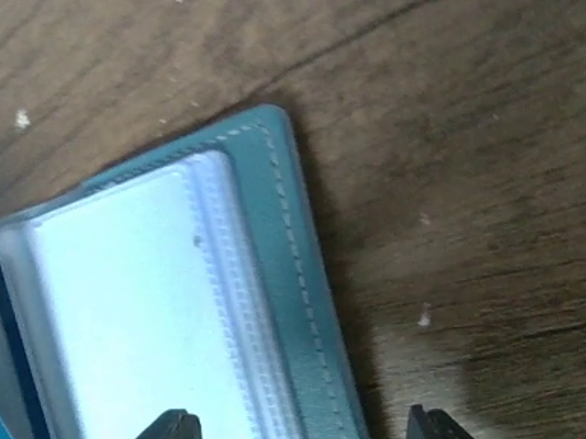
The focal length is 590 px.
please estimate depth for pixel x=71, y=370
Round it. 14 cm or so.
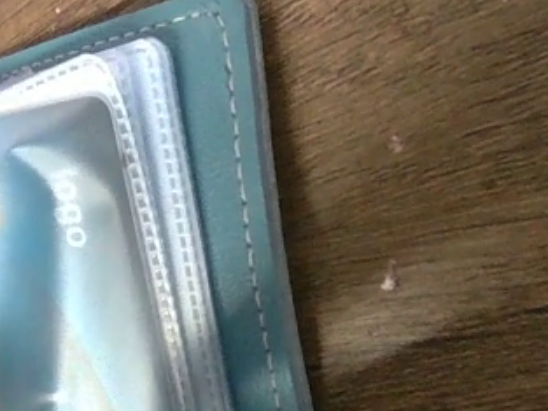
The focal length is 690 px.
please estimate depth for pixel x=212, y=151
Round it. 9 cm or so.
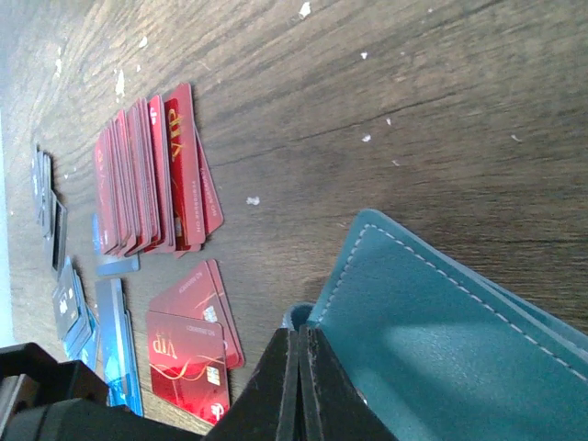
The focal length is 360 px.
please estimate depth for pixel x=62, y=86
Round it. 36 cm or so.
